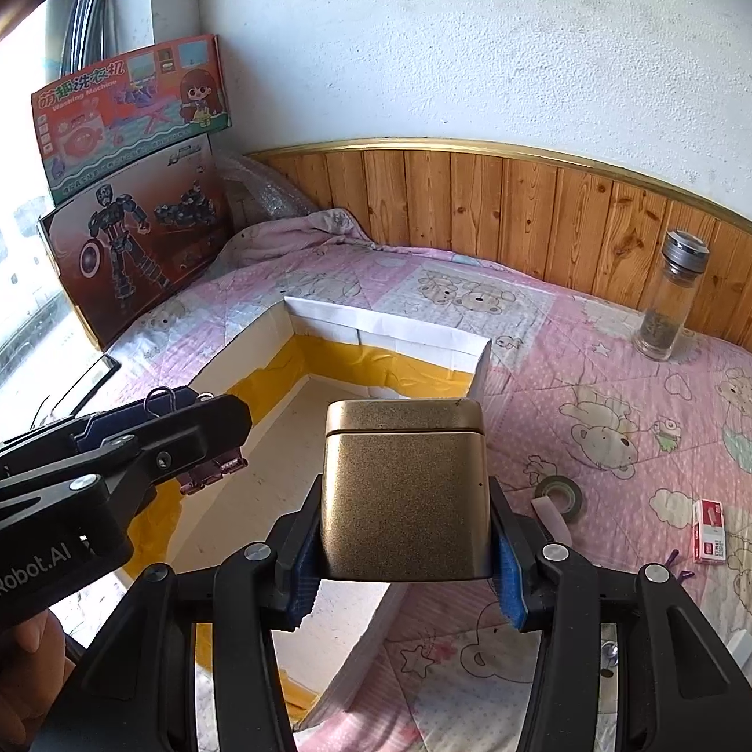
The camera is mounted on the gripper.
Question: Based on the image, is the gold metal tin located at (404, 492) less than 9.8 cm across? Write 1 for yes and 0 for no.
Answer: 1

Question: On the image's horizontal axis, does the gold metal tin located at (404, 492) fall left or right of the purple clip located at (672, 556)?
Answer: Left.

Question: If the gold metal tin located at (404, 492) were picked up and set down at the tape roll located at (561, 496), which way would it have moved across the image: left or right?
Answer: Right.

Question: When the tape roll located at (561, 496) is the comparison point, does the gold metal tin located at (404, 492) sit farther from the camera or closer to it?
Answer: Closer.

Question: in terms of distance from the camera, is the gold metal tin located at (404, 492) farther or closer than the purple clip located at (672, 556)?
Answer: Closer.

